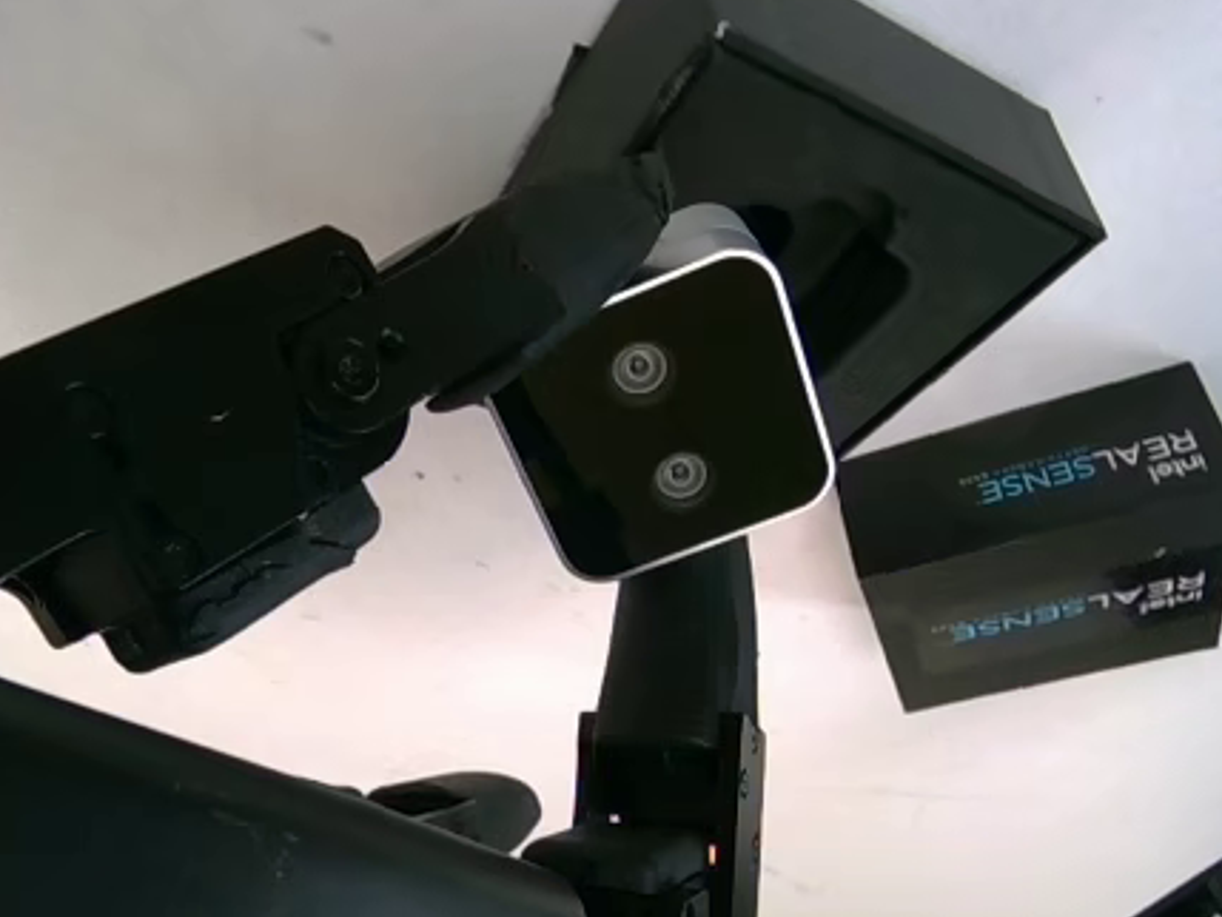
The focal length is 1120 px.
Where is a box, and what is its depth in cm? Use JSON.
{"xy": [847, 143], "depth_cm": 17.6}
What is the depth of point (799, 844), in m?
0.59
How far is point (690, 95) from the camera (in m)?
0.17
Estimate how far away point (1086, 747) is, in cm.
49.2
